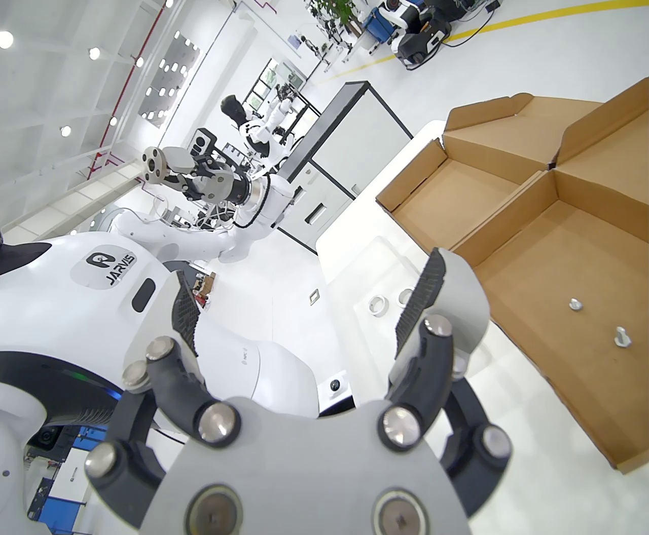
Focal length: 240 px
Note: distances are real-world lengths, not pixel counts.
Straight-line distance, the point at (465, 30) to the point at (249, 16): 3.50 metres.
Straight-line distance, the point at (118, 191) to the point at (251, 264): 3.58 metres.
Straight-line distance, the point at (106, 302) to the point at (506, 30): 3.34 metres.
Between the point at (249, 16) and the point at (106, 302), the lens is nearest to the point at (106, 302).
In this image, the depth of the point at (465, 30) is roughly 2.53 metres.
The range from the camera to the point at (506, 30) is 1.94 metres.
